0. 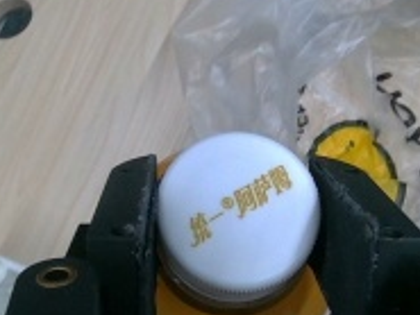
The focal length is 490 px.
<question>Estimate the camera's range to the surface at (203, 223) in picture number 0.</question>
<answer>About 0.091 m from the camera.</answer>
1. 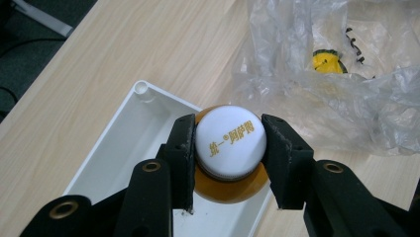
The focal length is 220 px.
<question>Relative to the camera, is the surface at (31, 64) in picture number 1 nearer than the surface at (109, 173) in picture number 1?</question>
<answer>no</answer>
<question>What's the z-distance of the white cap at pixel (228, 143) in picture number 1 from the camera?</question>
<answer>0.091 m, roughly.</answer>
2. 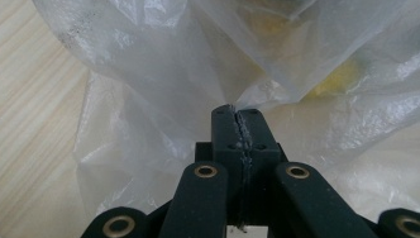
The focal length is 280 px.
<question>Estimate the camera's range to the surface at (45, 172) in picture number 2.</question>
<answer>0.154 m from the camera.</answer>
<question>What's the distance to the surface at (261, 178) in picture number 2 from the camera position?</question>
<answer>It's roughly 0.081 m from the lens.</answer>
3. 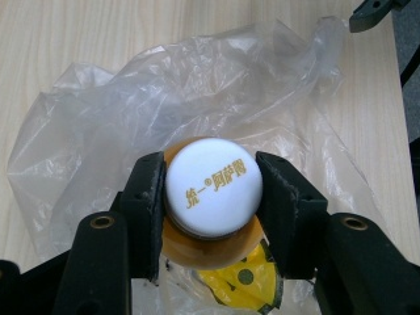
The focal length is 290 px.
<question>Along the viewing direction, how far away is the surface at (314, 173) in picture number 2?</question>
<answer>It's roughly 0.072 m from the lens.</answer>
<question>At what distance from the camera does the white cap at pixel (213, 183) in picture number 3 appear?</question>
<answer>It's about 0.092 m away.</answer>
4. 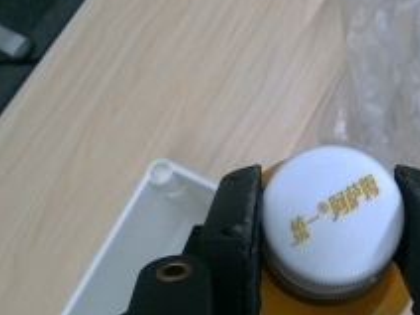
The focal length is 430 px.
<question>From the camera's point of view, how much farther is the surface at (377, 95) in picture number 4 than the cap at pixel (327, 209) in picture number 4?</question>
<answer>0.229 m farther.</answer>
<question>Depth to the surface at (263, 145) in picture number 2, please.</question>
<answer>Close to 0.083 m.</answer>
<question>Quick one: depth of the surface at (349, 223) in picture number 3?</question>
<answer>0.072 m or so.</answer>
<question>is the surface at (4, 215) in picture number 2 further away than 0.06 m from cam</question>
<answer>yes</answer>
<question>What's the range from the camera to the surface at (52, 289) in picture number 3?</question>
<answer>The camera is 0.060 m from the surface at (52, 289) in picture number 3.</answer>
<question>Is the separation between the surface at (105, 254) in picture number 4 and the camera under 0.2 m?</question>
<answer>no</answer>
